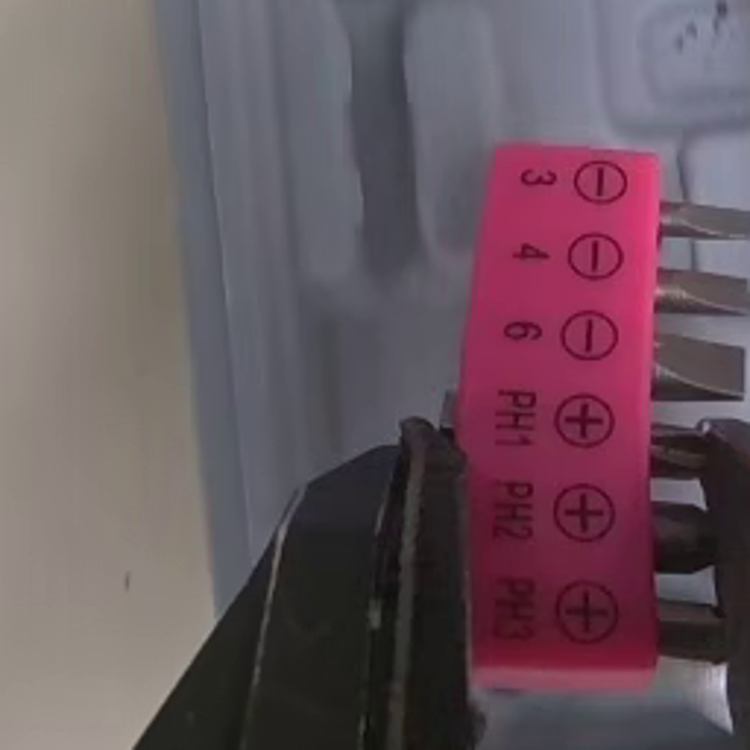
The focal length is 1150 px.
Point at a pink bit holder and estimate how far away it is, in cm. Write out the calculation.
Pixel: (566, 411)
Edges: (555, 687), (559, 148)
Size in the image = sqrt((559 - 555)^2 + (687 - 148)^2) = 539 px
True size: about 4.8 cm
Distance from the camera = focal length * true size / size in the image = 1150 * 4.8 / 539 = 10.2 cm
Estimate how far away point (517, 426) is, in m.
0.099
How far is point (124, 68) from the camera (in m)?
0.134
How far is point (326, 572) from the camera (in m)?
0.071
